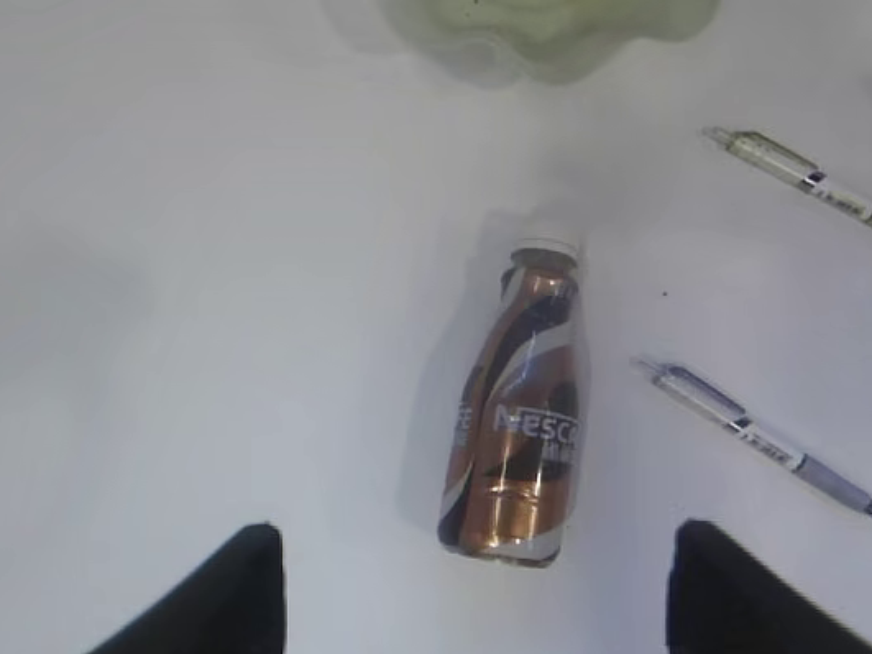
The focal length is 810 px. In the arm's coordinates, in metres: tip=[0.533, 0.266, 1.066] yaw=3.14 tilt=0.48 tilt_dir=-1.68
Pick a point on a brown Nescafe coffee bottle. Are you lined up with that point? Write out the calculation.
Brown Nescafe coffee bottle: at (514, 455)
Where the gripper would land: (439, 496)
Error right in the picture ≈ 0.033 m
Error up in the picture ≈ 0.019 m
Picture right, in the arm's axes = (cos(yaw), sin(yaw)) = (cos(3.14), sin(3.14)) = (-1.000, 0.002)
Picture up, in the arm's axes = (-sin(yaw), cos(yaw)) = (-0.002, -1.000)
Move = error right * picture right + error up * picture up = 0.033 * (-1.000, 0.002) + 0.019 * (-0.002, -1.000) = (-0.033, -0.019) m
Goal = tip + move = (0.533, 0.266) + (-0.033, -0.019) = (0.500, 0.247) m
Distance to move = sqrt((-0.033)^2 + (-0.019)^2) = 0.038 m
Lined up (within 0.02 m)? 0.038 >= 0.02, so no
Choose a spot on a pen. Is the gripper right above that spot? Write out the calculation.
Pen: at (675, 378)
Where the gripper would land: (439, 496)
Error right in the picture ≈ 0.121 m
Error up in the picture ≈ 0.059 m
Picture right, in the arm's axes = (cos(yaw), sin(yaw)) = (cos(3.14), sin(3.14)) = (-1.000, 0.002)
Picture up, in the arm's axes = (-sin(yaw), cos(yaw)) = (-0.002, -1.000)
Move = error right * picture right + error up * picture up = 0.121 * (-1.000, 0.002) + 0.059 * (-0.002, -1.000) = (-0.121, -0.059) m
Goal = tip + move = (0.533, 0.266) + (-0.121, -0.059) = (0.412, 0.207) m
Distance to move = sqrt((-0.121)^2 + (-0.059)^2) = 0.135 m
Lined up (within 0.02 m)? 0.135 >= 0.02, so no
